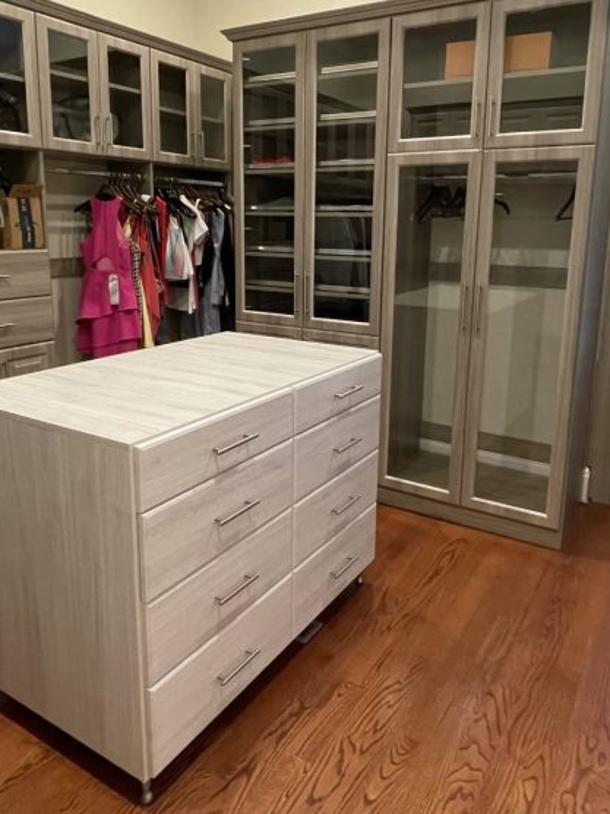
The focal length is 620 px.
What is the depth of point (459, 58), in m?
2.723
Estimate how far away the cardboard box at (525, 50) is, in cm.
258.2
